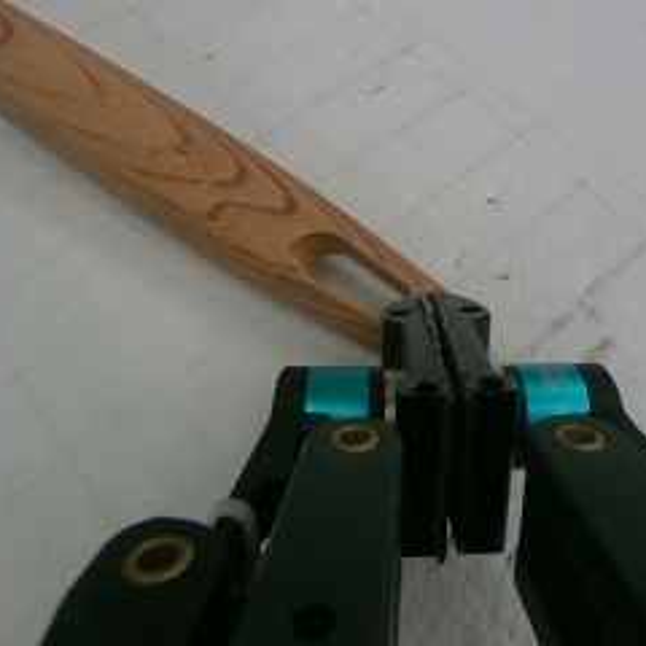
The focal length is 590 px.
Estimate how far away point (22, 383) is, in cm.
10.7
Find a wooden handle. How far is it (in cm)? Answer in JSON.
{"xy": [216, 195], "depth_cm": 10.8}
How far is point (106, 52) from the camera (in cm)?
14.6
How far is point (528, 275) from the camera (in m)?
0.12
